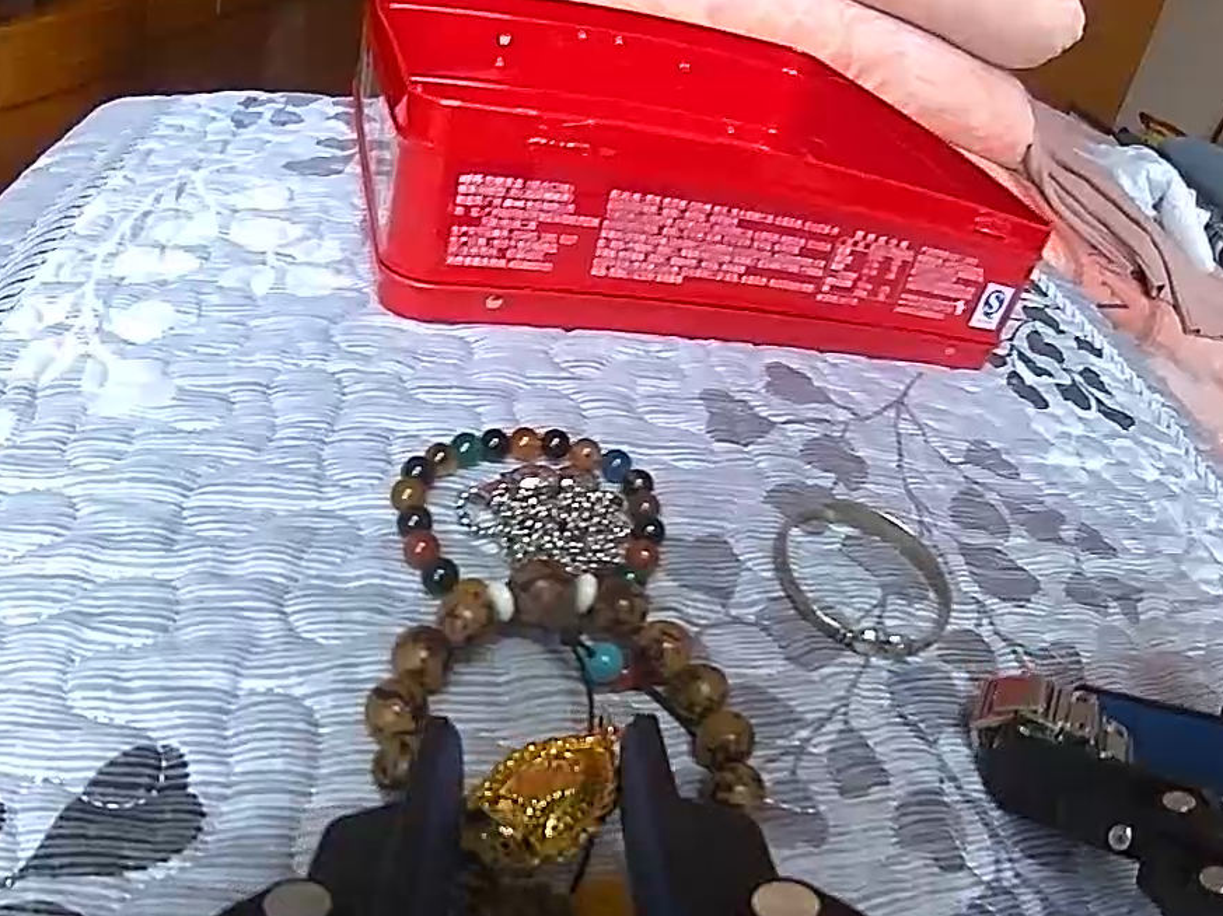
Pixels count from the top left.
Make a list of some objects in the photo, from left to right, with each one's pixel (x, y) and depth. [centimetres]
- gold pendant: [544, 801]; 11.6 cm
- brown bead bracelet: [547, 800]; 11.6 cm
- multicolored bead bracelet: [631, 553]; 19.0 cm

